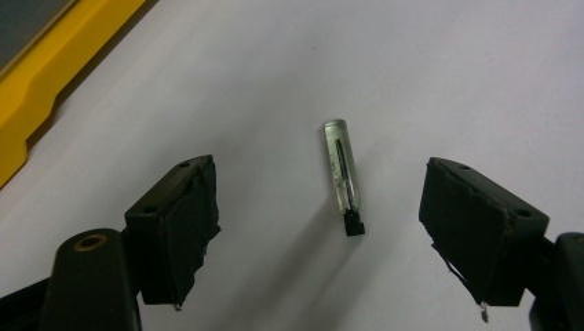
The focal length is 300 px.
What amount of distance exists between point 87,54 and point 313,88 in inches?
4.24

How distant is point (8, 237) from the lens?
13.7 centimetres

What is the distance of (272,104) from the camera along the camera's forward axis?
0.480 ft

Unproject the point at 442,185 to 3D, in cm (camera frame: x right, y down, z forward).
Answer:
(4.4, 0.6, 8.6)

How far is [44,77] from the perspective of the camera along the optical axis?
12.9cm

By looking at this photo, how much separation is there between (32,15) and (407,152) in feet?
0.555

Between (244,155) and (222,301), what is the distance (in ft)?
0.216

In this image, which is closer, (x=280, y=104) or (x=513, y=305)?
(x=513, y=305)

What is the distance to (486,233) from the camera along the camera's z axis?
70 millimetres

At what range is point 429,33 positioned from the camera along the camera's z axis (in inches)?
5.97

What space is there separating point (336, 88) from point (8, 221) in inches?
6.55

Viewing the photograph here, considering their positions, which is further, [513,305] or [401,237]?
[401,237]

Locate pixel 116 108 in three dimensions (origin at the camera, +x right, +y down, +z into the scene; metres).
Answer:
(-0.087, -0.029, 0.147)

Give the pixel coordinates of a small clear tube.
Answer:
(340,168)

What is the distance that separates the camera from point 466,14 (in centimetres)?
15.3

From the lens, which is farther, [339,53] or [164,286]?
[339,53]

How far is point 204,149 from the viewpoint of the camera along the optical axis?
0.469 ft

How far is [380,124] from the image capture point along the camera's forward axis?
0.470 ft
